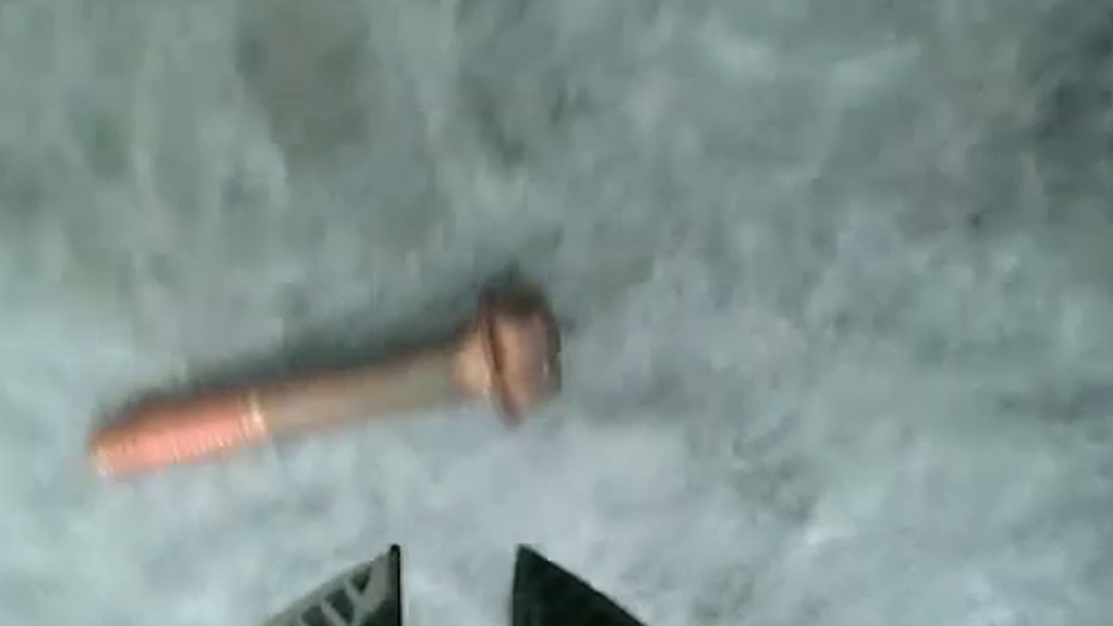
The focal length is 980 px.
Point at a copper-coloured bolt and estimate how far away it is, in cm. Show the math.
Position in the image: (329, 398)
Edges: (177, 400), (556, 350)
Apparent span = √((556 − 177)² + (400 − 350)²) = 382 px
Real span ≈ 6.0 cm
Depth = focal length × real span ÷ apparent span = 980 × 6.0 ÷ 382 = 15.4 cm
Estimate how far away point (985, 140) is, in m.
0.137
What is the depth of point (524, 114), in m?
0.136
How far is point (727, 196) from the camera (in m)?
0.140
